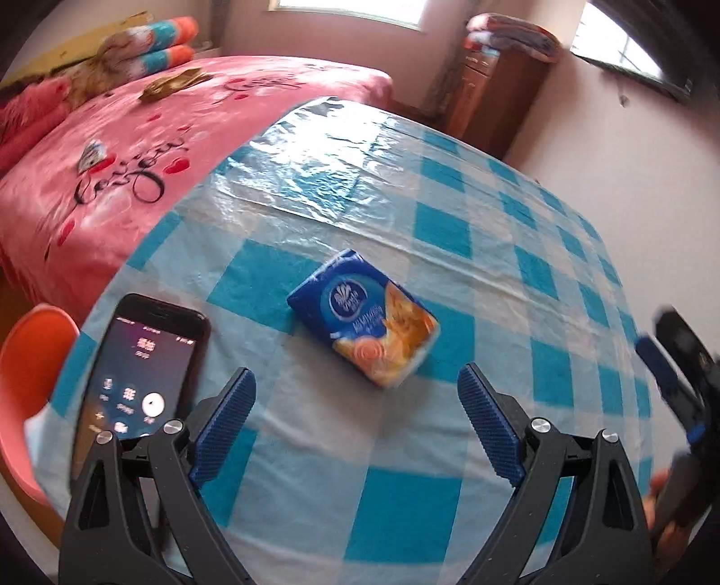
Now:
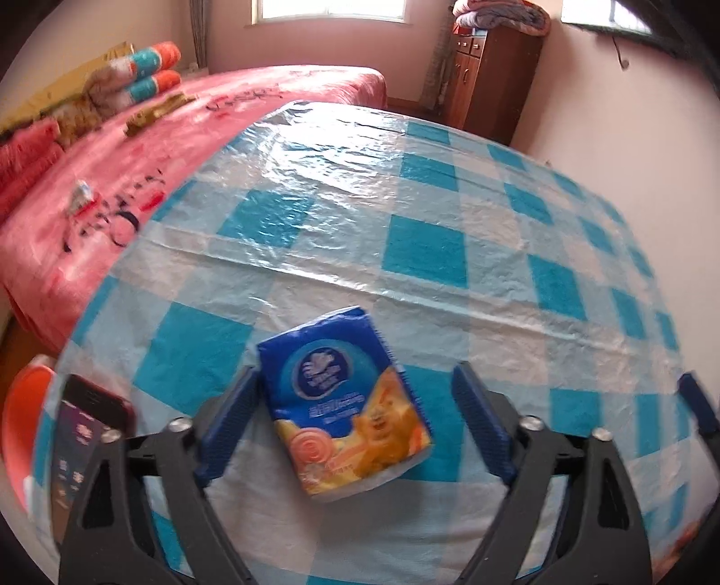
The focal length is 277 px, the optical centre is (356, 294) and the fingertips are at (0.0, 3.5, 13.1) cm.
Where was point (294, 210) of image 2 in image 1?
[344, 186]
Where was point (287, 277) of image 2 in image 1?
[345, 232]
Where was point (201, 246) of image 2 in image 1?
[268, 200]
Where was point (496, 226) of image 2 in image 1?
[491, 221]
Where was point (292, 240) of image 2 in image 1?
[346, 208]
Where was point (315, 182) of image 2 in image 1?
[357, 168]
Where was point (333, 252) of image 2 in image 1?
[377, 220]
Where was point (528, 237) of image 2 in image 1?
[515, 233]
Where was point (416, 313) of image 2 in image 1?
[438, 269]
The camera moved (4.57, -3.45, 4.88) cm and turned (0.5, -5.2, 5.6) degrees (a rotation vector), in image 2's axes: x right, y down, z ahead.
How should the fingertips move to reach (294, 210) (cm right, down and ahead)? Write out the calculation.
In image 1: (344, 186)
Lens distortion: small
With the camera's turn undone = (344, 186) rotated by (-0.5, 5.2, -5.6) degrees = (359, 189)
Disparity in x = 359 − 294 = 65 px
Pixels from centre = 359 − 356 = 3 px
Depth = (focal length × move right − pixels from centre × move ahead) / disparity = (277 × 4.57 − 3 × 4.88) / 65 = (1265.89 − 14.64) / 65 = 1251.25 / 65 = 19.2 cm
Right of the camera ≈ -4.5 cm
Down from the camera ≈ -6.1 cm
Offset = (right, down, depth) − fingertips = (-4.5, -6.1, 19.2) − (0.0, 3.5, 13.1) = (-4.5, -9.6, 6.1) cm
Between the fingers? no
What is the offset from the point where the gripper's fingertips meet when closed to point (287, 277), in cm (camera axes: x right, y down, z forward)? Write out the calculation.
In image 1: (345, 232)
Lens distortion: small
With the camera's turn undone = (345, 232) rotated by (-0.5, 5.2, -5.6) degrees = (364, 235)
Disparity in x = 364 − 287 = 77 px
Pixels from centre = 364 − 356 = 8 px
Depth = (focal length × move right − pixels from centre × move ahead) / disparity = (277 × 4.57 − 8 × 4.88) / 77 = (1265.89 − 39.04) / 77 = 1226.85 / 77 = 15.9 cm
Right of the camera = (x − centre x) × depth / focal length = (287 − 356) × 15.9 / 277 = -4.0 cm
Down from the camera = (y − centre y) × depth / focal length = (277 − 294) × 15.9 / 277 = -1.0 cm
Offset = (right, down, depth) − fingertips = (-4.0, -1.0, 15.9) − (0.0, 3.5, 13.1) = (-4.0, -4.5, 2.8) cm
Between the fingers? no
